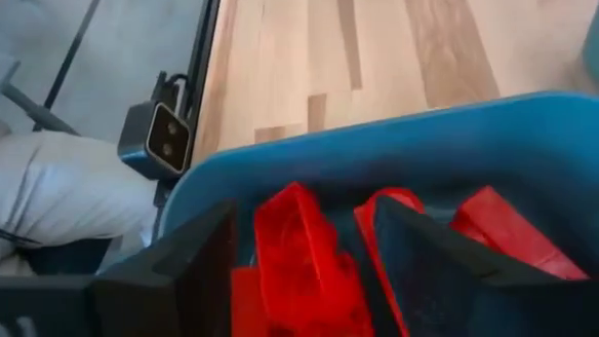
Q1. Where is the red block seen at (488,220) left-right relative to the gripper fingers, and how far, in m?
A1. 0.085 right

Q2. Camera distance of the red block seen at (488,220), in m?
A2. 0.147

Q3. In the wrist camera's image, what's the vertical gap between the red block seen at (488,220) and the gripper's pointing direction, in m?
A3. 0.024 down

